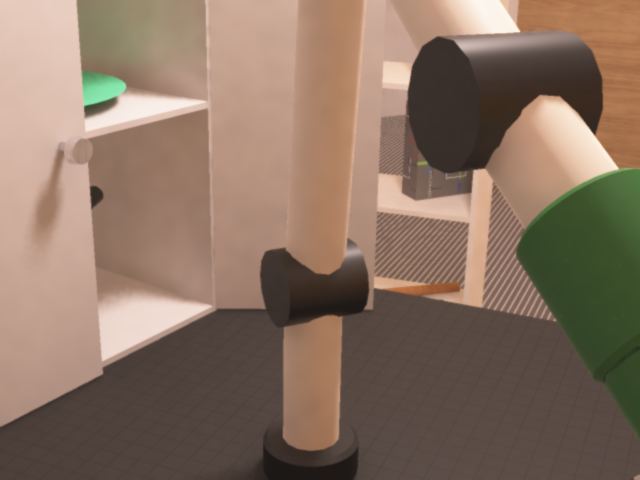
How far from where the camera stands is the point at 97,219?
3.930 feet

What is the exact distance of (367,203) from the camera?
108.1cm

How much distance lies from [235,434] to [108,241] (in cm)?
42.0

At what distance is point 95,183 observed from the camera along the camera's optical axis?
1.18m

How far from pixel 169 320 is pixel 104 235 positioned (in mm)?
186

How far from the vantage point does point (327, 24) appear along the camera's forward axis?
64.3 cm

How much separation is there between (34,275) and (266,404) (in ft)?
0.84

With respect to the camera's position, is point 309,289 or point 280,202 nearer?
point 309,289

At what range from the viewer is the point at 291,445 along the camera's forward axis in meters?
0.79

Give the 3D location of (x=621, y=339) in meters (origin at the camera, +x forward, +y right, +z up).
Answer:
(0.366, 0.118, -0.039)

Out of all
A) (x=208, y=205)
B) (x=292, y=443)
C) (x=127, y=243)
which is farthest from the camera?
(x=127, y=243)

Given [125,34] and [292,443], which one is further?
[125,34]

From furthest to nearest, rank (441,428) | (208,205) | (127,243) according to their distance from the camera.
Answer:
1. (127,243)
2. (208,205)
3. (441,428)

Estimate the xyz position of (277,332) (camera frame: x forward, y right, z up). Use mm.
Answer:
(1072, -49, -106)

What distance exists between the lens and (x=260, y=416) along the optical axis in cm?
90.1

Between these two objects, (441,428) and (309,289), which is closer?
(309,289)

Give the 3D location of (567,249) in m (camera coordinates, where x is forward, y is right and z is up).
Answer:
(0.384, 0.102, -0.004)

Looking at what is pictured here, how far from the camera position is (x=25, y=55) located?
0.80m

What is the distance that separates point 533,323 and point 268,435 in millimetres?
429

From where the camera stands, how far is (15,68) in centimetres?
79.7

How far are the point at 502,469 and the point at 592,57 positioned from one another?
48.6 centimetres

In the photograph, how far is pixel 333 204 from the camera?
704 millimetres

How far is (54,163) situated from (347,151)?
1.016ft
